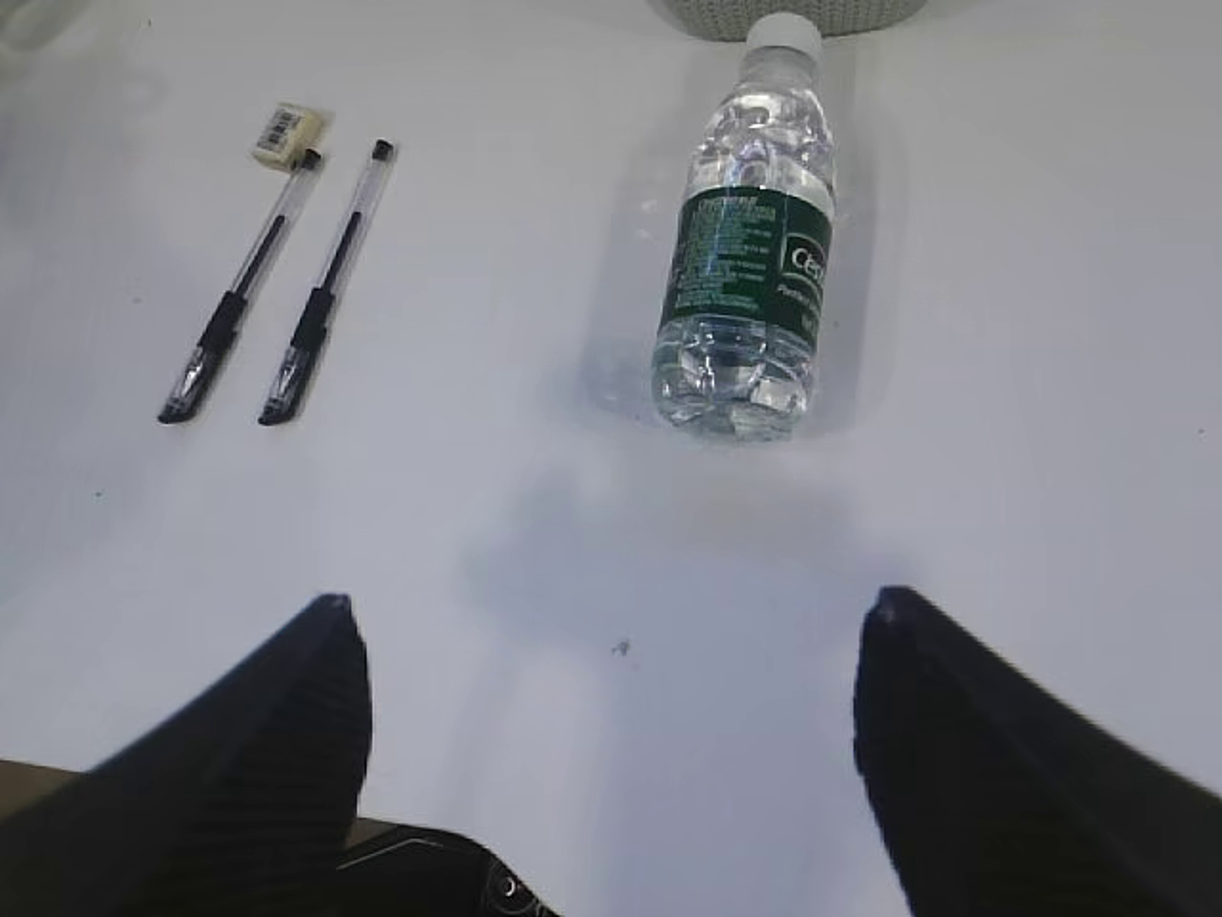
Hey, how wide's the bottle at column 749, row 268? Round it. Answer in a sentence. To fit around the bottle at column 749, row 268, the fingers should spread 0.06 meters.
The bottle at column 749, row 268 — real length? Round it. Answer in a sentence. The true length of the bottle at column 749, row 268, not its pixel size, is 0.16 meters.
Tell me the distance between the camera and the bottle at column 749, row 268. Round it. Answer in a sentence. The estimated depth of the bottle at column 749, row 268 from the camera is 0.34 meters.
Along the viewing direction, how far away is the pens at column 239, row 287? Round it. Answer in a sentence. Seen from the camera, the pens at column 239, row 287 lie at a depth of 0.45 meters.
